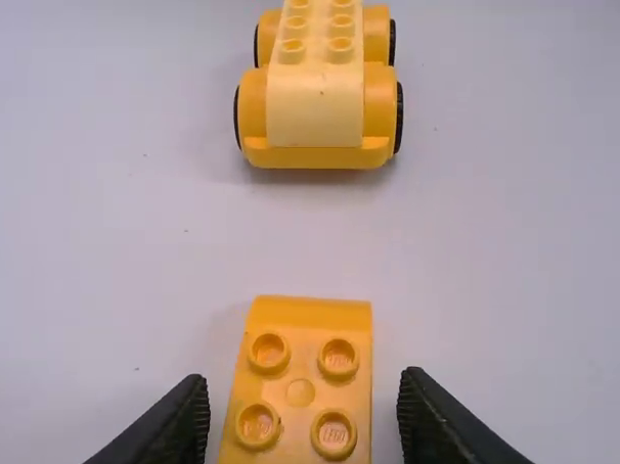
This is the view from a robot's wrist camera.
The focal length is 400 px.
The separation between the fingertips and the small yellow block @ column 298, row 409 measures 8 millimeters.
